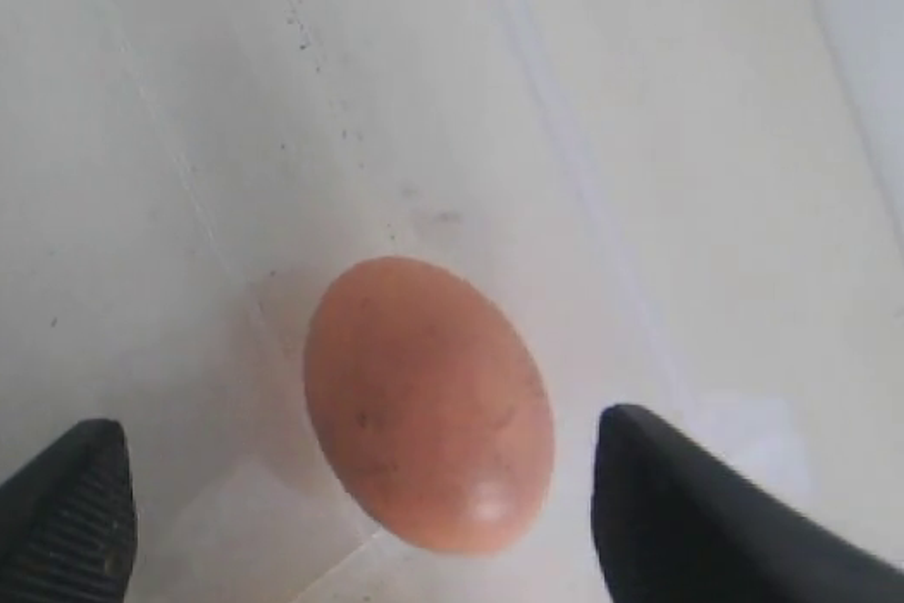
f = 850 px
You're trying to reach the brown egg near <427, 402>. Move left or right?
Right
